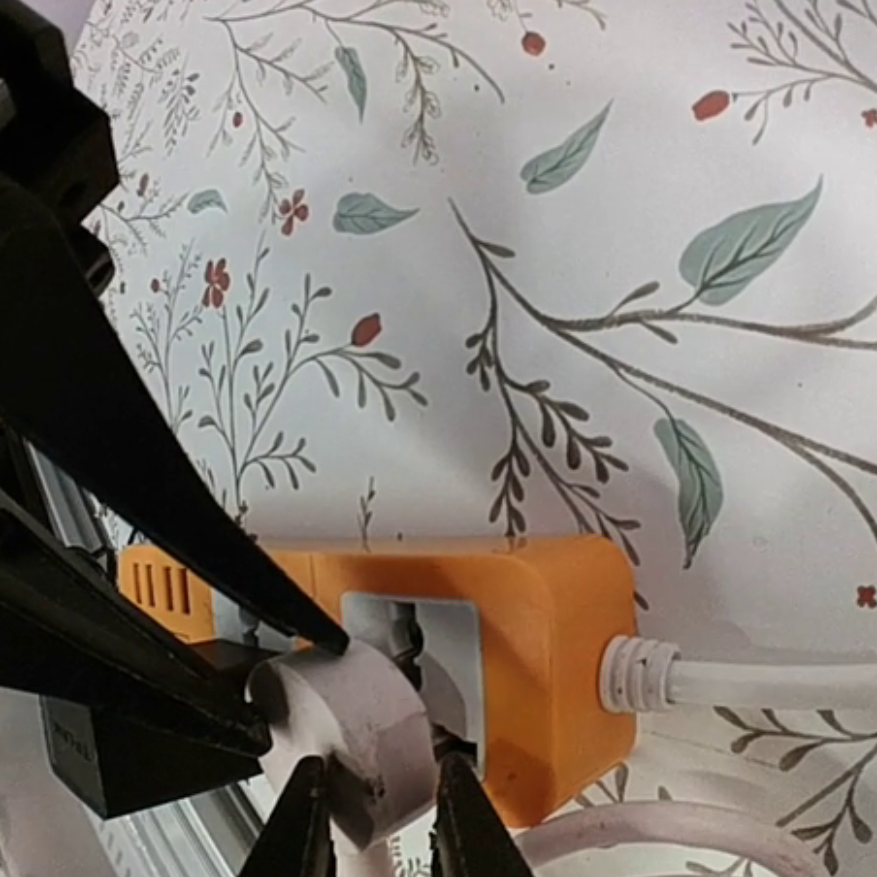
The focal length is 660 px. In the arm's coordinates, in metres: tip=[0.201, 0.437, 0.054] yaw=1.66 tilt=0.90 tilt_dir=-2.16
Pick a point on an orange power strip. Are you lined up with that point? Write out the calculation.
Orange power strip: pixel (544, 619)
Going straight down, the gripper lands at: (389, 782)
Error right in the image ≈ 0.016 m
Error up in the image ≈ 0.025 m
Image right, in the arm's axes = (cos(yaw), sin(yaw)) = (cos(1.66), sin(1.66)) = (-0.089, 0.996)
Image up, in the arm's axes = (-sin(yaw), cos(yaw)) = (-0.996, -0.089)
Move = error right × image right + error up × image up = 0.016 × (-0.089, 0.996) + 0.025 × (-0.996, -0.089) = (-0.026, 0.014) m
Goal = tip + move = (0.201, 0.437) + (-0.026, 0.014) = (0.175, 0.451) m
Length of the move = √((-0.026)² + 0.014²) = 0.030 m
Lined up (within 0.02 m)? 0.030 ≥ 0.02, so no
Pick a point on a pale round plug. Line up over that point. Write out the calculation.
Pale round plug: pixel (363, 720)
Going straight down, the gripper lands at: (389, 782)
Error right in the image ≈ -0.001 m
Error up in the image ≈ 0.011 m
Image right, in the arm's axes = (cos(yaw), sin(yaw)) = (cos(1.66), sin(1.66)) = (-0.089, 0.996)
Image up, in the arm's axes = (-sin(yaw), cos(yaw)) = (-0.996, -0.089)
Move = error right × image right + error up × image up = -0.001 × (-0.089, 0.996) + 0.011 × (-0.996, -0.089) = (-0.011, -0.002) m
Goal = tip + move = (0.201, 0.437) + (-0.011, -0.002) = (0.190, 0.435) m
Length of the move = √((-0.011)² + (-0.002)²) = 0.011 m
Already lined up (within 0.02 m)? 0.011 < 0.02, so yes
